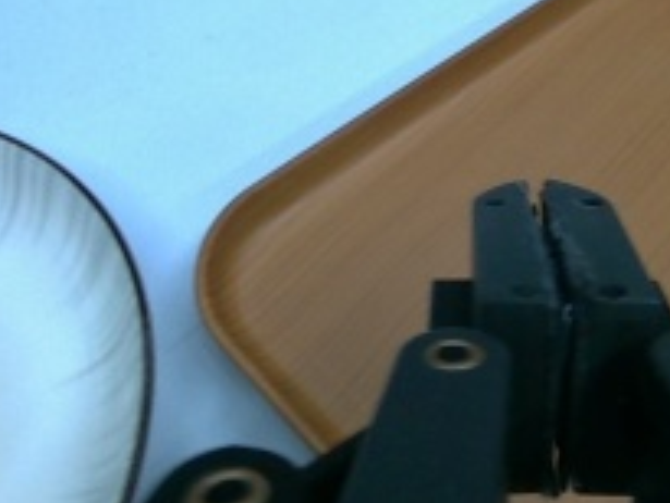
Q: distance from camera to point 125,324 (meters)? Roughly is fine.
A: 0.17 meters
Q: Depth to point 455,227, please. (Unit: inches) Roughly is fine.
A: 8 inches
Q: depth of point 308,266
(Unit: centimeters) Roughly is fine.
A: 21 centimeters
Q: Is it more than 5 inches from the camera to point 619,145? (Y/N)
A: Y
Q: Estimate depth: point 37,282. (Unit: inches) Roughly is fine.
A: 8 inches
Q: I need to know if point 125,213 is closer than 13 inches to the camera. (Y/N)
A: Y
